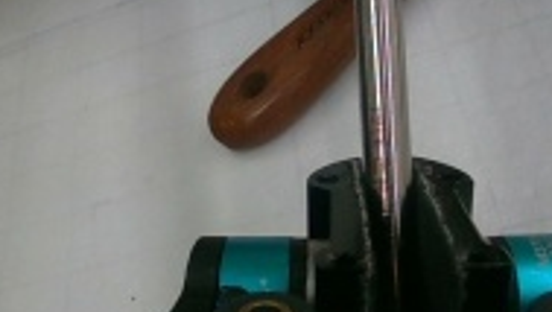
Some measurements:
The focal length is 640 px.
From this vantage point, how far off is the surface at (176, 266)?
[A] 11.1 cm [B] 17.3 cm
[B]
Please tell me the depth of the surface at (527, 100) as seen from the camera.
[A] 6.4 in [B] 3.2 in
[A]
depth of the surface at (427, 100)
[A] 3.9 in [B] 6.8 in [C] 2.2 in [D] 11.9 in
[B]
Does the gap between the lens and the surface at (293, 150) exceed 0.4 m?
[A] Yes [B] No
[B]
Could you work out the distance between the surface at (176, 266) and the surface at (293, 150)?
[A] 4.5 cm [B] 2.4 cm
[A]
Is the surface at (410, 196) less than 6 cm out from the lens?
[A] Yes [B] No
[B]
